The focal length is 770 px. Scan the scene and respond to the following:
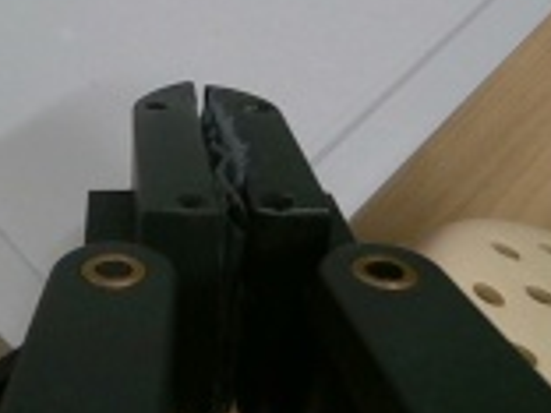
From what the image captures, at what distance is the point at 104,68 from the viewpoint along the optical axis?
4.60 inches

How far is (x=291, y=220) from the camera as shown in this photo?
0.261 feet

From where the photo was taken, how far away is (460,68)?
0.463 feet

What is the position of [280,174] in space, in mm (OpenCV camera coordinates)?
(0, -4, 85)

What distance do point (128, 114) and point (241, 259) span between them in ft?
0.136

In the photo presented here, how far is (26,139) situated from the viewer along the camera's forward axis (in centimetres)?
10.6

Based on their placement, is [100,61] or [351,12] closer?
[100,61]

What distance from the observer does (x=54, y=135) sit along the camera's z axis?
0.356 feet

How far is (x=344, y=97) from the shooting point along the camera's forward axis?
0.131m

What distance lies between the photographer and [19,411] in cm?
5.5

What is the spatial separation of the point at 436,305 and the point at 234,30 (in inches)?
2.82

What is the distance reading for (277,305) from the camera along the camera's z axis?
0.274ft

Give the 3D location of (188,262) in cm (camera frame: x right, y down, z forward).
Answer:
(-0.9, 0.6, 7.8)

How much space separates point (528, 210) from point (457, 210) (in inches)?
1.39

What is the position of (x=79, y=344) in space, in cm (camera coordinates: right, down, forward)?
(-1.6, 1.1, 6.2)

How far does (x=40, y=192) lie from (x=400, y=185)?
0.258 metres

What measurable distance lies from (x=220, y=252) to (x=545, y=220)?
0.312 m

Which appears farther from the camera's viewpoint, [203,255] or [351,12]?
[351,12]

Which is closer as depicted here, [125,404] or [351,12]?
[125,404]

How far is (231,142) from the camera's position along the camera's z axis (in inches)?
3.62

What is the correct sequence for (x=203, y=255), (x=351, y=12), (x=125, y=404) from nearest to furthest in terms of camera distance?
1. (x=125, y=404)
2. (x=203, y=255)
3. (x=351, y=12)

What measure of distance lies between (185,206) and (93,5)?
5.8 centimetres

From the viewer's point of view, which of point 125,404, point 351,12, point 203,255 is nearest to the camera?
point 125,404
